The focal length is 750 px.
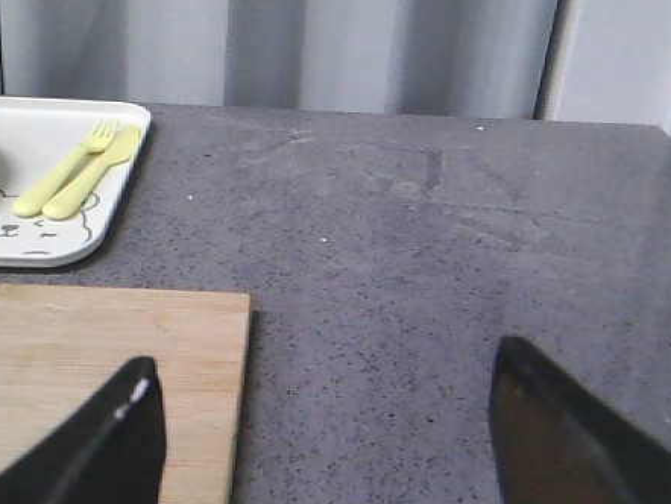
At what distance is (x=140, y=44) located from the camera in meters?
0.752

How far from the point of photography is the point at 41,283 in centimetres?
48.1

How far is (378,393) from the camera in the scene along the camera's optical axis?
41.9cm

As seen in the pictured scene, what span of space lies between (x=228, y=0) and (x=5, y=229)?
1.052ft

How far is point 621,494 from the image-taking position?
0.245 ft

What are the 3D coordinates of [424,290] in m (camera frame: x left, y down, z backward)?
(-0.059, 0.026, -0.504)

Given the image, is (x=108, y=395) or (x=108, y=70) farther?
(x=108, y=70)

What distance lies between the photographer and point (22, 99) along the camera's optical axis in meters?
0.689

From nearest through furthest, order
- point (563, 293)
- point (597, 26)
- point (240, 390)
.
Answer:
point (240, 390) < point (563, 293) < point (597, 26)

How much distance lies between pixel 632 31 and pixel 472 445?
1.612ft

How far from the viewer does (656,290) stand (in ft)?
1.713

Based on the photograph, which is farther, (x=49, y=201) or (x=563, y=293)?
(x=49, y=201)

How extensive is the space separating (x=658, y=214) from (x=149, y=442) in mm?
590

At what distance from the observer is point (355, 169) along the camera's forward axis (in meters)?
0.648

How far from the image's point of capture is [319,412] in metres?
0.404

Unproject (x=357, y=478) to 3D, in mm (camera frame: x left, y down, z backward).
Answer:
(-10, 108, -370)

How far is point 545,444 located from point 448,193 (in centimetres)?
53.9

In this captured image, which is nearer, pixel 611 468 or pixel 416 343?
pixel 611 468

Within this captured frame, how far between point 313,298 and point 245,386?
0.092 metres

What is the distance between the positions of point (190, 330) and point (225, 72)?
397 mm

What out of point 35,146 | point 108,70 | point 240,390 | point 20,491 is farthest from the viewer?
point 108,70

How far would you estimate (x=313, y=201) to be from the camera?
597 millimetres

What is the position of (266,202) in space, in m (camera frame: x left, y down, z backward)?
(0.055, -0.039, -0.589)
